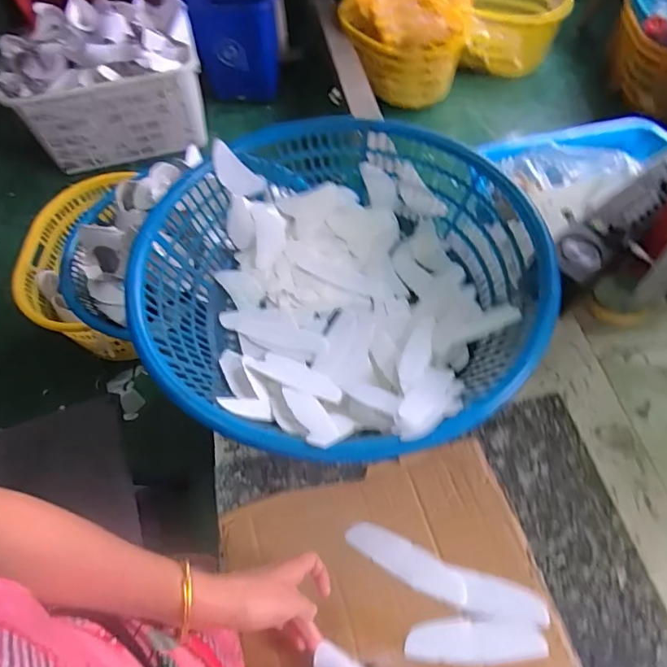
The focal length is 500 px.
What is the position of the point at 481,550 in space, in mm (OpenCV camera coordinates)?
(160, 233, 538)

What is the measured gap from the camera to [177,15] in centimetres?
184.0

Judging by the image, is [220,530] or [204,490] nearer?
[220,530]

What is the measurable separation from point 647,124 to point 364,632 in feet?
4.185

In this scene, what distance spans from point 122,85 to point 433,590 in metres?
2.018

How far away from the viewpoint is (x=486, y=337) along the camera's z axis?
0.672 metres

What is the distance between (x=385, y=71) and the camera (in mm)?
2255

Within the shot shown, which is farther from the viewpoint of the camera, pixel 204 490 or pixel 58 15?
pixel 58 15

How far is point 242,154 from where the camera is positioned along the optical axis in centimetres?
77.3

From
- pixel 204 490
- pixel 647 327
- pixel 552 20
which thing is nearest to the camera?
pixel 647 327

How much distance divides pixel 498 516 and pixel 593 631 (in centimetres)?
13.7

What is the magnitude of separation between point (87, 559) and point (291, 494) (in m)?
0.243

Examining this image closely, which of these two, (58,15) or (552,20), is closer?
(58,15)

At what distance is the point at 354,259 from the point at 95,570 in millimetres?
542

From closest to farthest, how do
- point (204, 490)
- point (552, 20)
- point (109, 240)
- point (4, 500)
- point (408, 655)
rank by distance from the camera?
point (4, 500)
point (408, 655)
point (109, 240)
point (204, 490)
point (552, 20)

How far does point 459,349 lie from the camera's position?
65.2 centimetres

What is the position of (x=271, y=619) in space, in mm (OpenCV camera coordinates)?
(-52, 241, 425)

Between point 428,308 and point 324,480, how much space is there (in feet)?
0.955

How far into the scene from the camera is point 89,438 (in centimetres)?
102.9

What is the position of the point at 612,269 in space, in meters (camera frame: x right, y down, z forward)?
(0.424, -0.098, 0.744)

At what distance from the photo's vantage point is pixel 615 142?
3.967 feet

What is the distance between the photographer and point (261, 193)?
79.6cm

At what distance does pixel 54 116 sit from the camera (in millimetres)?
1893
